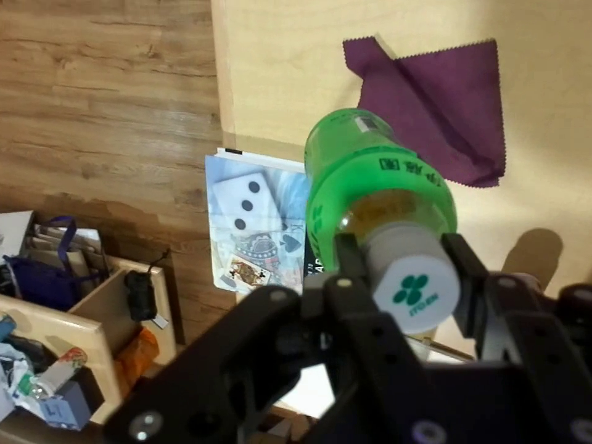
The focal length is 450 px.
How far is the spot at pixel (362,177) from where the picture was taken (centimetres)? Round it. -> 18cm
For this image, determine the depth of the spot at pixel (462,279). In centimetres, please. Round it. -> 14cm
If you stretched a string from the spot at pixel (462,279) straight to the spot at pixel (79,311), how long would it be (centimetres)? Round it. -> 166cm
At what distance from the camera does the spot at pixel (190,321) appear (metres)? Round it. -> 2.05m
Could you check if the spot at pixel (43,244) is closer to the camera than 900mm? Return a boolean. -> False
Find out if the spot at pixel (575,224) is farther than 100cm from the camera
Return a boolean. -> False
